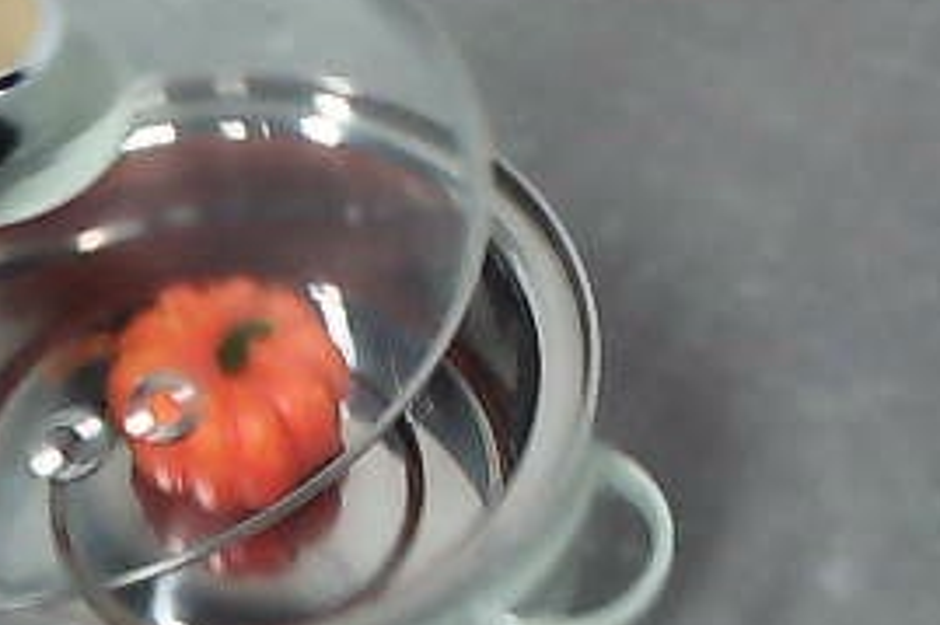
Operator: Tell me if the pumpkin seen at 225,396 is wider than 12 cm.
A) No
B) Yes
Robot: A
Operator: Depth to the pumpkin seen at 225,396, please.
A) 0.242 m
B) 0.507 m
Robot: B
